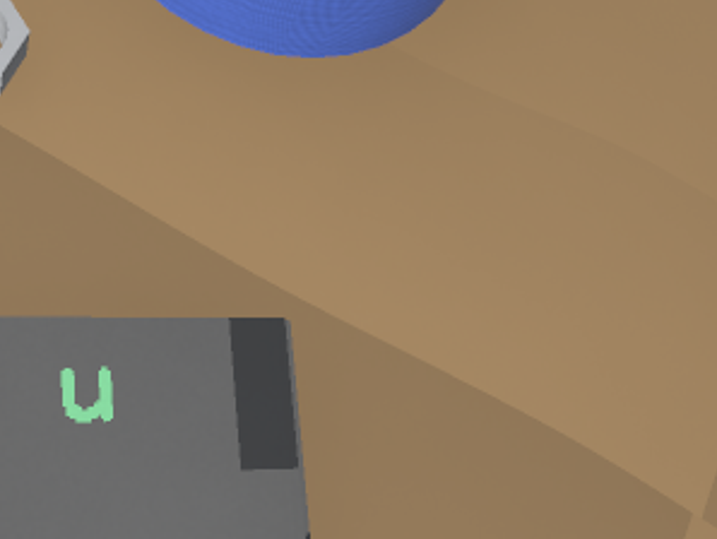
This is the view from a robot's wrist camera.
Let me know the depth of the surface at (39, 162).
About 15.7 cm.
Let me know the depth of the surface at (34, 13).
About 16.5 cm.
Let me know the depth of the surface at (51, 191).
About 15.6 cm.
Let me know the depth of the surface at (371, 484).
About 15.8 cm.
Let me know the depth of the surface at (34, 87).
About 16.1 cm.
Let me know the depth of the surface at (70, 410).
About 13.6 cm.
